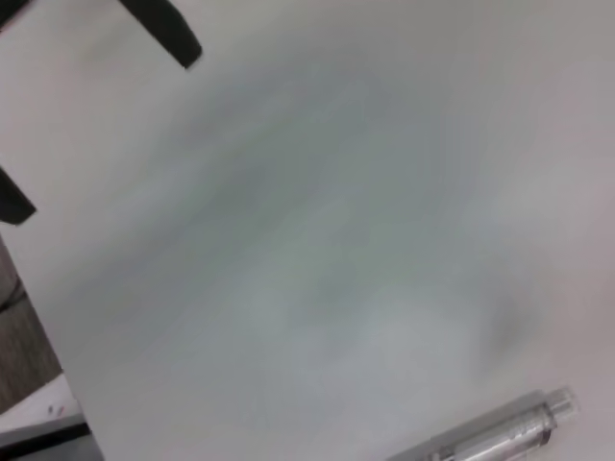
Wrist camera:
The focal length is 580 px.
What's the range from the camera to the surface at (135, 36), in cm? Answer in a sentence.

In this image, the depth of the surface at (135, 36) is roughly 32.6 cm.

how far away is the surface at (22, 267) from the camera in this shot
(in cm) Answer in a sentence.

The camera is separated from the surface at (22, 267) by 32.0 cm.

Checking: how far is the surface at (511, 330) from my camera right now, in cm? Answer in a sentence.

In this image, the depth of the surface at (511, 330) is roughly 25.1 cm.

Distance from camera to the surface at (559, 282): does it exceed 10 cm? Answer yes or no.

Yes

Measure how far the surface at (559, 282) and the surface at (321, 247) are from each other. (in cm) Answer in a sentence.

The distance from the surface at (559, 282) to the surface at (321, 247) is 10.6 cm.

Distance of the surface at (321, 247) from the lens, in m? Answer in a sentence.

Relative to the camera, the surface at (321, 247) sits at a depth of 0.279 m.

